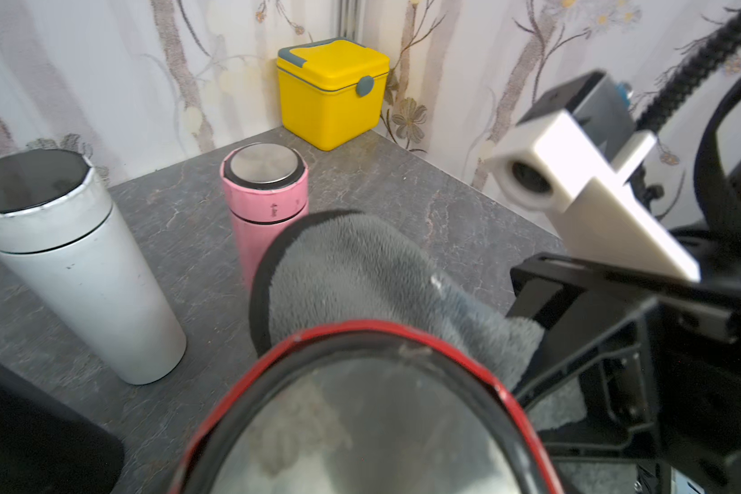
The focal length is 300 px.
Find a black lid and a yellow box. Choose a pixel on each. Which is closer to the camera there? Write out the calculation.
Black lid: pixel (19, 181), depth ≈ 17.5 cm
Yellow box: pixel (331, 73), depth ≈ 56.1 cm
Depths: 17.5 < 56.1
Closer: black lid
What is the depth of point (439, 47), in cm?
63.7
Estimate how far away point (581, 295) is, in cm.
12.9
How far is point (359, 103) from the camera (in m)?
0.662
